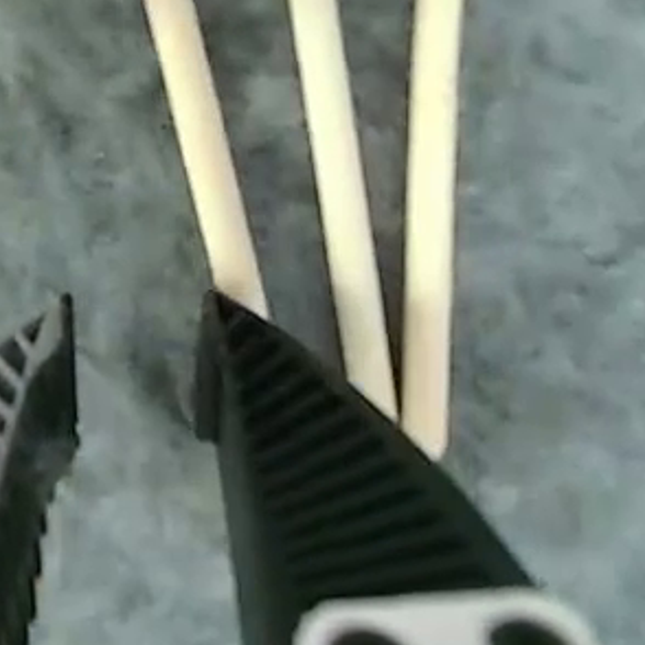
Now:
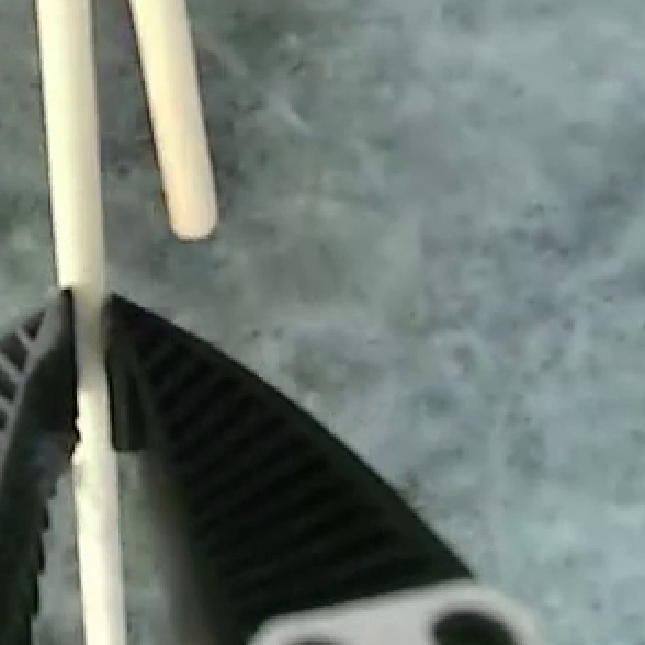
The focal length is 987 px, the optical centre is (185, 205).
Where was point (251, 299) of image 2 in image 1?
hidden
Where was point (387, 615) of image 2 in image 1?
on the gripper
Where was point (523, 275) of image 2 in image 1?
out of view
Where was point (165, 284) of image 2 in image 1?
hidden
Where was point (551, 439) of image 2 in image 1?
out of view
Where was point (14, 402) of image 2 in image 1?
on the gripper
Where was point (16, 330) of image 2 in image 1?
on the gripper
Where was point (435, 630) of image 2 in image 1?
on the gripper
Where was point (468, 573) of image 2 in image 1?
on the gripper
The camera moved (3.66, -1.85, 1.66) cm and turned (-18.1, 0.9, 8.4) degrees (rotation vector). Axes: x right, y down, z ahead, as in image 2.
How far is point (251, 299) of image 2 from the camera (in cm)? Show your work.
Same point in image 1: hidden, so can't triangulate
Estimated depth ≈ 13.3 cm
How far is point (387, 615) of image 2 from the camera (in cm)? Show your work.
Same point in image 1: it moves with the camera, so can't triangulate
Estimated depth ≈ 7.5 cm
